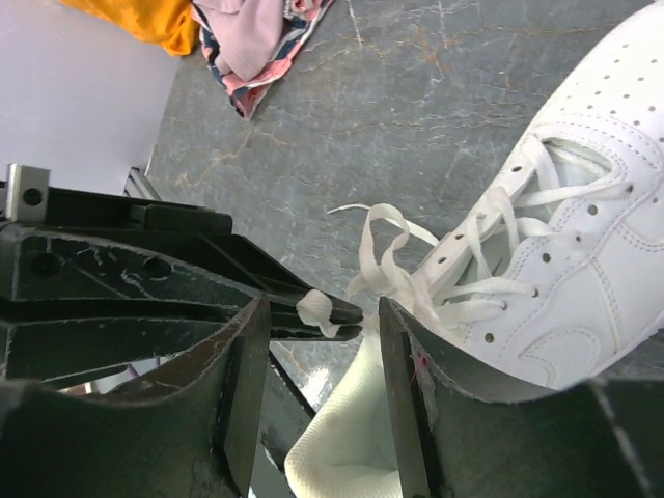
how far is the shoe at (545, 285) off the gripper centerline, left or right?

9 centimeters to the right or so.

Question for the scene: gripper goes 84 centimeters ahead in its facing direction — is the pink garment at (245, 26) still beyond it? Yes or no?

No.

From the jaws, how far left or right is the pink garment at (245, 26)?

Close to 8 centimeters to the left.

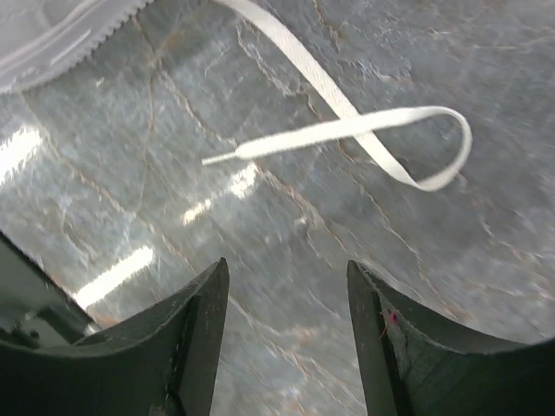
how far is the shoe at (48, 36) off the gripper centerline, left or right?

8 centimeters to the left or so.

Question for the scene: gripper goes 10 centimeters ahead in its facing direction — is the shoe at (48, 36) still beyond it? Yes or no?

No.

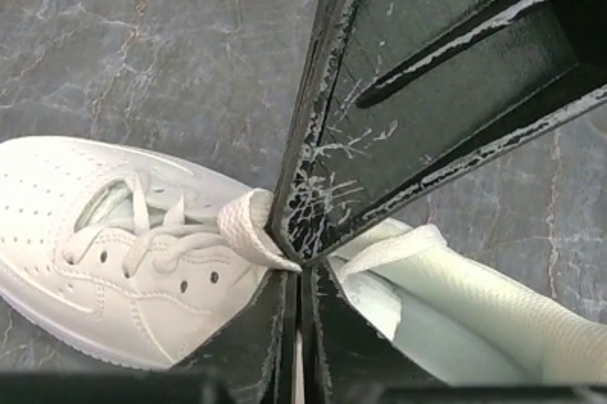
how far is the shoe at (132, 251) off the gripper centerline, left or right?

6 centimeters to the left or so.

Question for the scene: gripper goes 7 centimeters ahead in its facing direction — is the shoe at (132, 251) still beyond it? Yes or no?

No.

